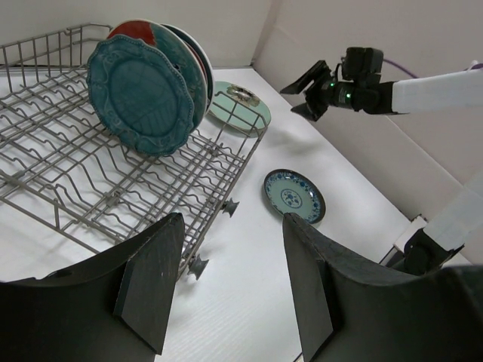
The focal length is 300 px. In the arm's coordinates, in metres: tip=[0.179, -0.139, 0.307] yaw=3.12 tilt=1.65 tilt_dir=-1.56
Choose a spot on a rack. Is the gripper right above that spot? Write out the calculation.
Rack: pixel (69, 175)
Going straight down, the gripper lands at: (143, 361)
Offset right in the picture ~ -0.174 m
Offset up in the picture ~ 0.246 m
Picture right, in the arm's axes = (cos(yaw), sin(yaw)) = (cos(3.12), sin(3.12)) = (-1.000, 0.022)
Picture up, in the arm's axes = (-sin(yaw), cos(yaw)) = (-0.022, -1.000)
Move = offset right * picture right + offset up * picture up = -0.174 * (-1.000, 0.022) + 0.246 * (-0.022, -1.000) = (0.169, -0.250) m
New position = tip + move = (0.179, -0.139) + (0.169, -0.250) = (0.348, -0.389) m
Distance to move = sqrt(0.169**2 + (-0.250)**2) = 0.302 m
Lined up (within 0.02 m)? 0.302 >= 0.02, so no
